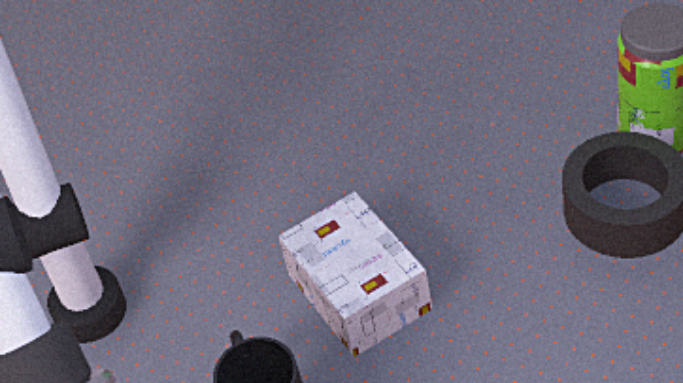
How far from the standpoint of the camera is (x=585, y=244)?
48.73 inches

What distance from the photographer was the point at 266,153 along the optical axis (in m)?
1.373

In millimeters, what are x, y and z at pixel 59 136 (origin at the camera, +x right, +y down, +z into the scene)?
(-310, -60, 1435)

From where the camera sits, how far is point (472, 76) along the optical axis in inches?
55.23

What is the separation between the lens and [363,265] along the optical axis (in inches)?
46.65

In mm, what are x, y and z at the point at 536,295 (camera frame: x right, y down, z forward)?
(175, 92, 1213)

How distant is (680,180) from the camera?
3.979 ft

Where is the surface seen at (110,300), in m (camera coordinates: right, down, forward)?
(-0.216, 0.102, 1.233)

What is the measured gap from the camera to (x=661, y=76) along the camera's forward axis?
120.2 centimetres

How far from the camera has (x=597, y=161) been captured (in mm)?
1256

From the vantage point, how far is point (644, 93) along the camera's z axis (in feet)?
4.018

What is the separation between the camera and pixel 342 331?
118.3cm
